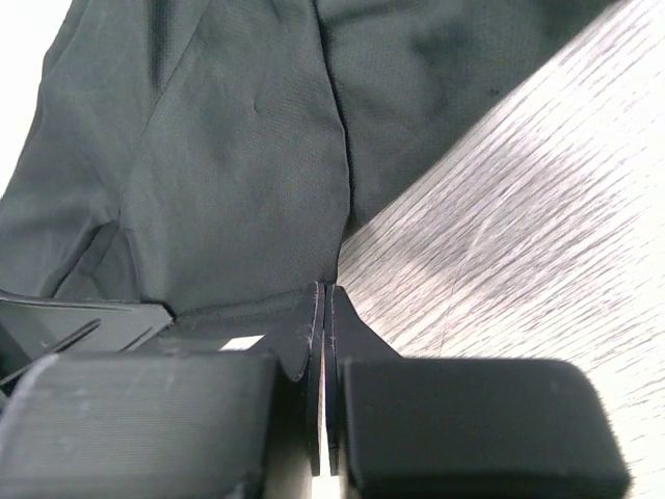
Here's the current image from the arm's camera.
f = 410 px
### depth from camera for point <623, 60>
5 inches

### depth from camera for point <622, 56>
5 inches

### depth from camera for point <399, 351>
7 inches

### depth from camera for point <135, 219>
9 inches

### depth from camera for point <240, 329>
8 inches

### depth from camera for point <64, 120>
10 inches

